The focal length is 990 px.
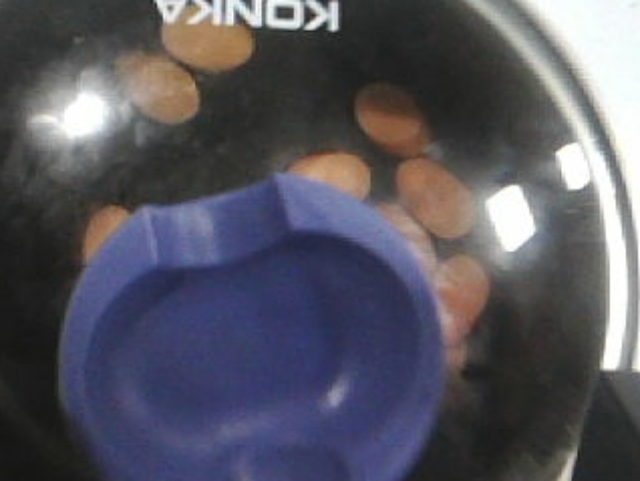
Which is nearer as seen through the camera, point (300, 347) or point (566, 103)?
point (300, 347)

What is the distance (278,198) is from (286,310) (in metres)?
0.02

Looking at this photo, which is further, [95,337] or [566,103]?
[566,103]

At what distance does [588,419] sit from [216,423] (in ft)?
0.20

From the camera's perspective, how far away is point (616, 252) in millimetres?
206

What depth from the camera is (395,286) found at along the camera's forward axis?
15.1cm

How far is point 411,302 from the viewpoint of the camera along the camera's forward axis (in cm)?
15.2

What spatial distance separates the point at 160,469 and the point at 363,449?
0.03 metres

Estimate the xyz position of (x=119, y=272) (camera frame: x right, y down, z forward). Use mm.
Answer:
(-30, 5, 147)

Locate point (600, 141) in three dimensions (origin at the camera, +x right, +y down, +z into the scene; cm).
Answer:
(5.6, -2.0, 20.5)

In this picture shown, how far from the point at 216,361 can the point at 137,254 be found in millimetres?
21

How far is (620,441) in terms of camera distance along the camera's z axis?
10.7cm

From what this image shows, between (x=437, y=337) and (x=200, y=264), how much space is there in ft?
0.12

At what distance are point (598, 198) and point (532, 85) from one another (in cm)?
2.6

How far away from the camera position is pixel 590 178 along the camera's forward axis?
0.20 metres

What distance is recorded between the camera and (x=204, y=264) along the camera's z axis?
0.15 metres

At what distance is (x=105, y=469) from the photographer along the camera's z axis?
0.15 metres

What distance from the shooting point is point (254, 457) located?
154mm

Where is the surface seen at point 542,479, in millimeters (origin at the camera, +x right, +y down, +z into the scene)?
(46, 49, 212)

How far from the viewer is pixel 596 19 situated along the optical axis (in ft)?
0.98
